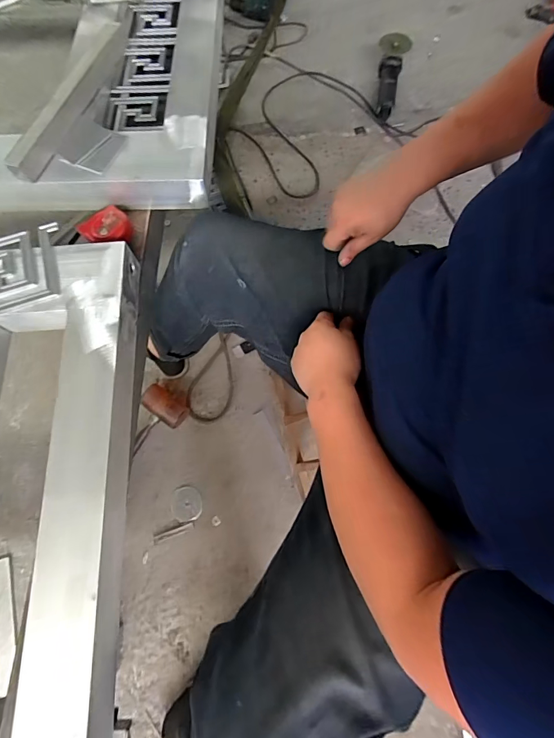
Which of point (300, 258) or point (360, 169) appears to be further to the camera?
point (360, 169)

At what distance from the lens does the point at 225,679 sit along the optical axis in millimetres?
423

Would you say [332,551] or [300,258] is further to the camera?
[300,258]

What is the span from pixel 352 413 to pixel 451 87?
1472 mm

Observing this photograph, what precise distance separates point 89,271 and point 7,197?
0.235 metres

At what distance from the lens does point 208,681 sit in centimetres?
43.3

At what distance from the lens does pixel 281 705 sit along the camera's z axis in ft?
1.294

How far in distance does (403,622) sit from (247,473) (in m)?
0.657

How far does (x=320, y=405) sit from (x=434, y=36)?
5.853 ft

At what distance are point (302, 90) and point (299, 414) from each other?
120.6 centimetres

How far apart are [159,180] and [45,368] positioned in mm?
656

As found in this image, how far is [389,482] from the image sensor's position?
0.377m

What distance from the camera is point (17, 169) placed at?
1.615 ft

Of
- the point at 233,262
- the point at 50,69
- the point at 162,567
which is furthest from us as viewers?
the point at 50,69

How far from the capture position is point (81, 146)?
0.541 metres

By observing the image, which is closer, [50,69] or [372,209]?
[372,209]

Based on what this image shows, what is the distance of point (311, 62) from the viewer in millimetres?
1427

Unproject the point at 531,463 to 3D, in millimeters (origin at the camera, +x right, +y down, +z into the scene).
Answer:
(140, 49, 235)

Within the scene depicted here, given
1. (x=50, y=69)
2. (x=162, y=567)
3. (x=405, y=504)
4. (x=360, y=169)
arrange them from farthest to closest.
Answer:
(x=50, y=69)
(x=360, y=169)
(x=162, y=567)
(x=405, y=504)

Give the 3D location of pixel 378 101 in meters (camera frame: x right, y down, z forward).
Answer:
(0.350, -0.933, 1.239)

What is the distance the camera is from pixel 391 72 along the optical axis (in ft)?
4.098

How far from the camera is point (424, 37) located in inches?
54.93

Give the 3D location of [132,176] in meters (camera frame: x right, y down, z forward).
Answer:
(-0.221, -0.294, 0.528)
